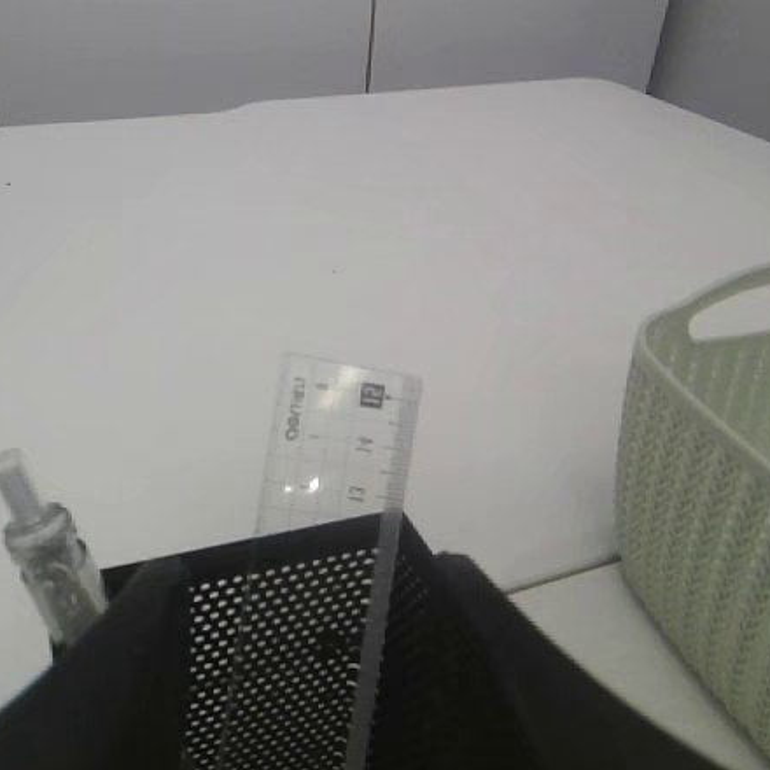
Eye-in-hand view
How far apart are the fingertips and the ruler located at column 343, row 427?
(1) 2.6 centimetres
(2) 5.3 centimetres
(2)
